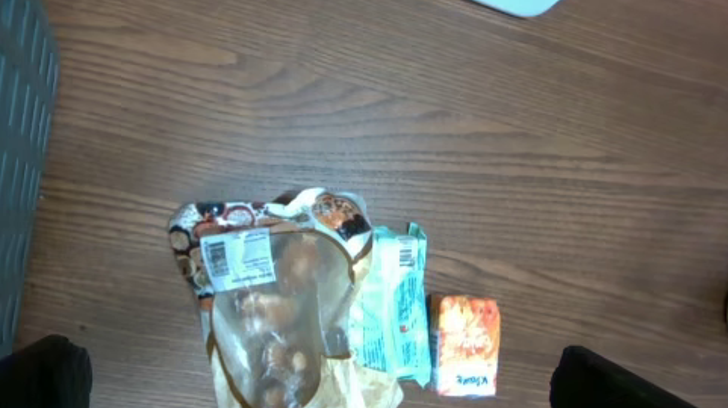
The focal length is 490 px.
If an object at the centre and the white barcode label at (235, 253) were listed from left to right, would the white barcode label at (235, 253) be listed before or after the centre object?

before

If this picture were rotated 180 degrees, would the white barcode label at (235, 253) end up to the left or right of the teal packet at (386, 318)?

right

